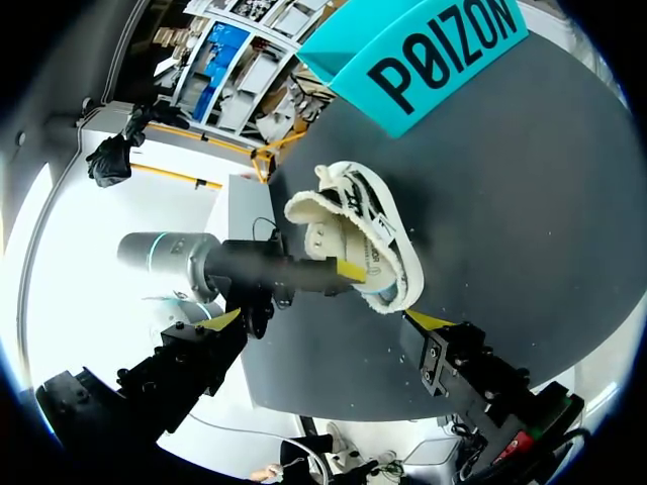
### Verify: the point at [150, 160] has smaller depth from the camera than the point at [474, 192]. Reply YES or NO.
NO

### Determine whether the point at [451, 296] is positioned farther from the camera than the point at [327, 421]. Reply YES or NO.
NO

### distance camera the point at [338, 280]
It's roughly 0.238 meters from the lens.

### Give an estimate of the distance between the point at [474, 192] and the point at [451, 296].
Just about 0.131 meters.

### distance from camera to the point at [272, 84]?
Estimated at 1.970 meters.

